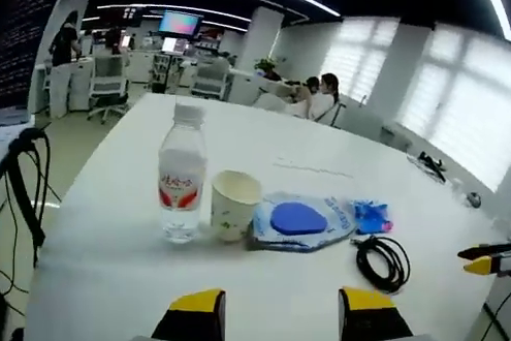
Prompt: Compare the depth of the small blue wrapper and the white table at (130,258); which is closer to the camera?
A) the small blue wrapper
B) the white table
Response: B)

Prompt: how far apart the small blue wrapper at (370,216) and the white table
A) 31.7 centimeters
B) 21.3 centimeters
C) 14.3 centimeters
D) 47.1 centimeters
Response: D)

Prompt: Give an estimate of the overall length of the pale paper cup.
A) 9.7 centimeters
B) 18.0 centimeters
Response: A)

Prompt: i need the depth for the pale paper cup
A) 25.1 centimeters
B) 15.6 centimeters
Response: A)

